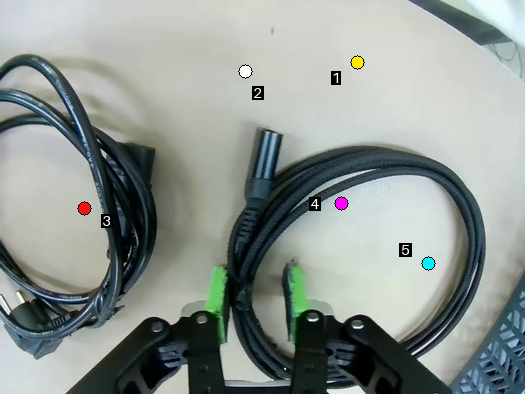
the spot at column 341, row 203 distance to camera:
5.9 inches
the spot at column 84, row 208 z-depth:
5.8 inches
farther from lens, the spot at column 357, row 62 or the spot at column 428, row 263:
The spot at column 428, row 263
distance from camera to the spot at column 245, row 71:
5.1 inches
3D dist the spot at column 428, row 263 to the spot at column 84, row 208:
8.2 inches
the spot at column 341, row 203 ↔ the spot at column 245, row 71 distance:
3.2 inches
